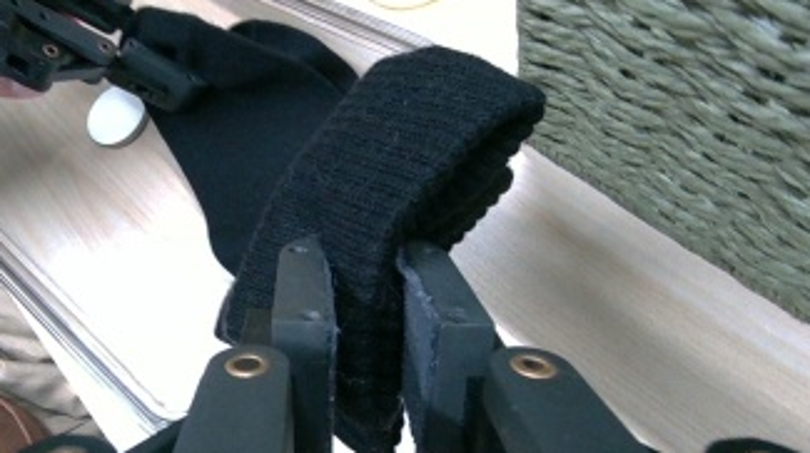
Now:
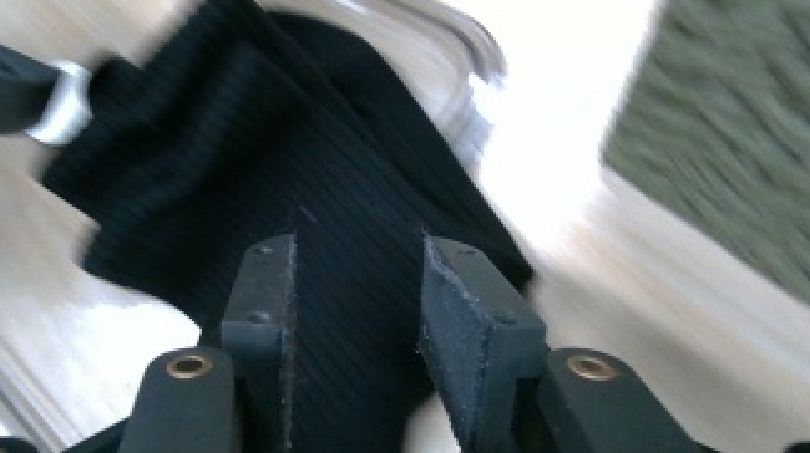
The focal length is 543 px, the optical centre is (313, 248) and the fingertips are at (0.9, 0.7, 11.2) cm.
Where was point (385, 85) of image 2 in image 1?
[344, 70]
